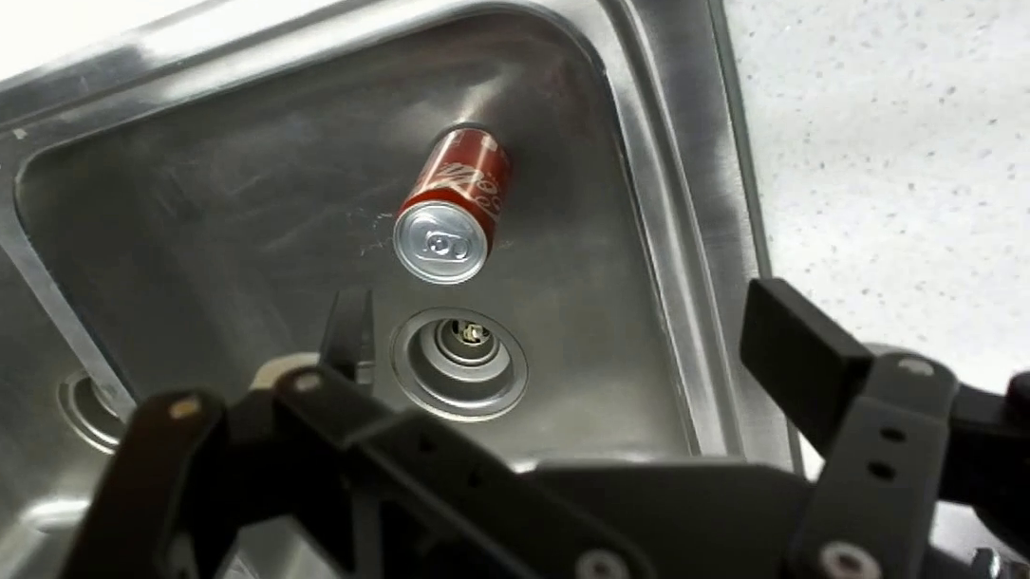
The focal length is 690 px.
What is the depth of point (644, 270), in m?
0.348
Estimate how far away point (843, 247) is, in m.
0.312
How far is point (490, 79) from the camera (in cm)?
43.8
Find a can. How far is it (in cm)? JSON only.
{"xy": [449, 210], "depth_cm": 37.4}
